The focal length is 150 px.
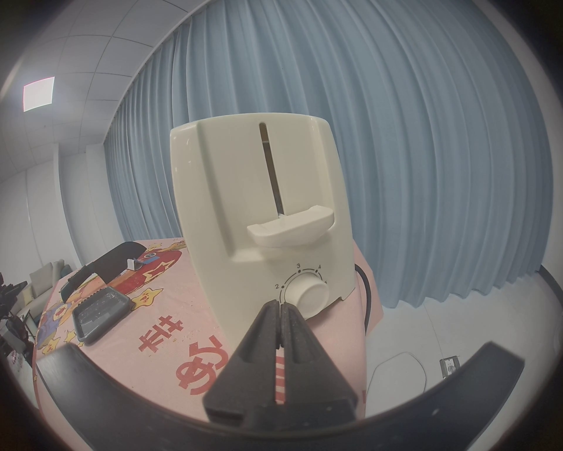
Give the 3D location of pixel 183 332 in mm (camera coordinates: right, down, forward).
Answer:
(-97, 107, 116)

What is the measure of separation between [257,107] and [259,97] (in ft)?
0.192

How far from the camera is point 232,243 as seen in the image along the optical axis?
82 millimetres

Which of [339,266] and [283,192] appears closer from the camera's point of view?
[283,192]

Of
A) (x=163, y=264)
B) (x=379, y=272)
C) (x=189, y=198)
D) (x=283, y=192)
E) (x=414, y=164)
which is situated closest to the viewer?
(x=189, y=198)

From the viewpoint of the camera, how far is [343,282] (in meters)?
0.127

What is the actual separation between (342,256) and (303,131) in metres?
0.100

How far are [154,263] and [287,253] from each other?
39.7 centimetres

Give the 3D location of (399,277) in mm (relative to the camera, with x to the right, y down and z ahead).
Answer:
(693, 312, 738)

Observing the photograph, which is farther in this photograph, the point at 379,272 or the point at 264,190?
the point at 379,272

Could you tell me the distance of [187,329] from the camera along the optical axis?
12.0cm

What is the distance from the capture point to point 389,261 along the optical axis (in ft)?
2.428

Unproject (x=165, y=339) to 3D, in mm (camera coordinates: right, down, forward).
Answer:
(-115, 113, 104)

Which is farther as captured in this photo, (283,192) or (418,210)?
(418,210)

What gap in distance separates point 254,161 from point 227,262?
0.194ft

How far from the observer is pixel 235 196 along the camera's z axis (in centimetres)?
8.0

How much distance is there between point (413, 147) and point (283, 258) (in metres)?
0.780

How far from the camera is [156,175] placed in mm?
1158

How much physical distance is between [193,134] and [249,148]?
0.103 ft

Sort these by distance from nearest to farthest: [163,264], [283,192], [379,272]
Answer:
1. [283,192]
2. [163,264]
3. [379,272]

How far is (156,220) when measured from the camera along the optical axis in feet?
4.551

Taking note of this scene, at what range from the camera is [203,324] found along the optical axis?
12.9 cm

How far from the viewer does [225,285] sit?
83mm
